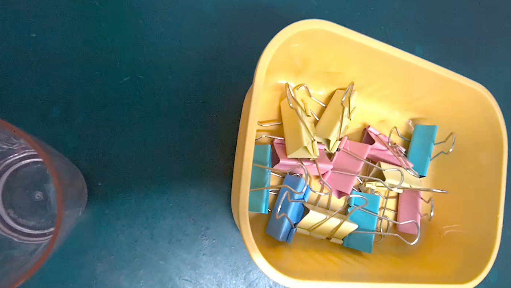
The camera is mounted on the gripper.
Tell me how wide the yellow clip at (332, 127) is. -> 24 mm
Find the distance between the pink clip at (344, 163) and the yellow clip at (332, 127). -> 32 mm
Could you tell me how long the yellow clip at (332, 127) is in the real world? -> 52 mm
